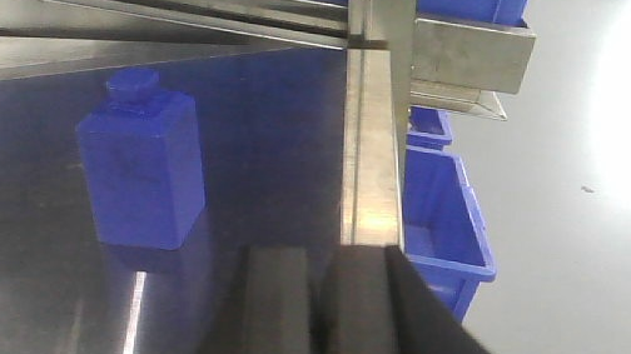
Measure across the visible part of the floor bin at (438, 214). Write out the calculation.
Real size ≈ 35.3 cm
Edge pixels: (421, 146), (465, 314)
Size in the image = sqrt((465 - 421)^2 + (314 - 146)^2) = 174 px
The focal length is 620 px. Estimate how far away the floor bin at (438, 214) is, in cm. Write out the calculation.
Distance = focal length * real size / size in the image = 620 * 35.3 / 174 = 125.8 cm
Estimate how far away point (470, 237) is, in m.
1.140
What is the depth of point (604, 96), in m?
2.191
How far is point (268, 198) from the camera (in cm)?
36.5
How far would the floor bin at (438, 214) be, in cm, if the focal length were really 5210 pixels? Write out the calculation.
Distance = focal length * real size / size in the image = 5210 * 35.3 / 174 = 1057.0 cm
